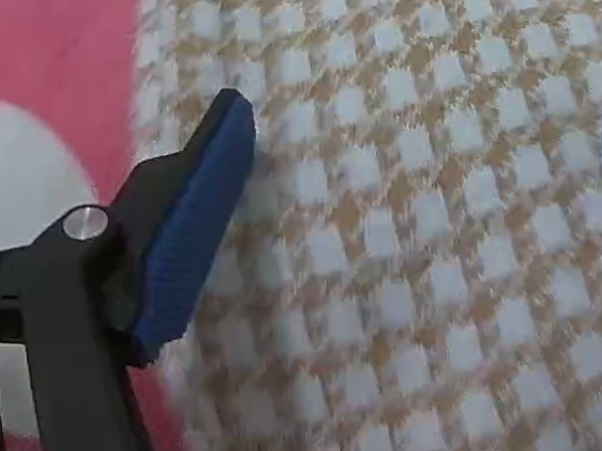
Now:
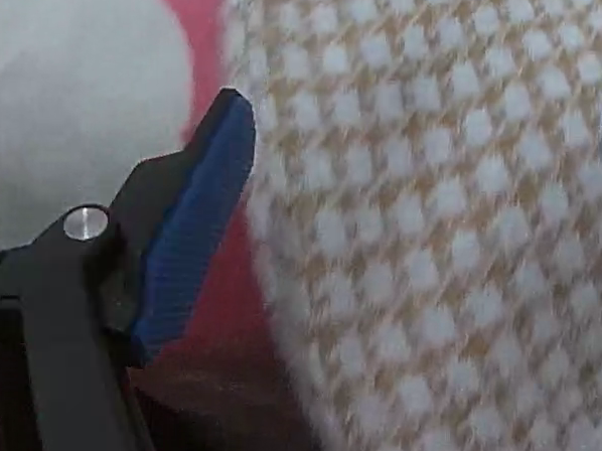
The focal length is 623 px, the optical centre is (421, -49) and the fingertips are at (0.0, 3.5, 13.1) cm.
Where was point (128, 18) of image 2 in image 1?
[23, 173]
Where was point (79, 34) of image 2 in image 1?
out of view
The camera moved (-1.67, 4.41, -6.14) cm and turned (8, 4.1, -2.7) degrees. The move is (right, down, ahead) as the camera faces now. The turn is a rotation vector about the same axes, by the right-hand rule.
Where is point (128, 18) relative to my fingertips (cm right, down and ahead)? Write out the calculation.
In image 1: (23, 173)
Lens distortion: too large to triangulate
Depth ≈ 16.3 cm
Right of the camera ≈ -8.4 cm
Down from the camera ≈ 1.9 cm
Offset = (right, down, depth) - fingertips = (-8.4, 1.9, 16.3) - (0.0, 3.5, 13.1) = (-8.4, -1.6, 3.2) cm
Between the fingers? no
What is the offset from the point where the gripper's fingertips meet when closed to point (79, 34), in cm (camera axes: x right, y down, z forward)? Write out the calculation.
In image 1: out of view, so can't triangulate
Depth ≈ 15.5 cm
Right of the camera ≈ -9.6 cm
Down from the camera ≈ 2.3 cm
Offset = (right, down, depth) - fingertips = (-9.6, 2.3, 15.5) - (0.0, 3.5, 13.1) = (-9.6, -1.2, 2.4) cm
Between the fingers? no
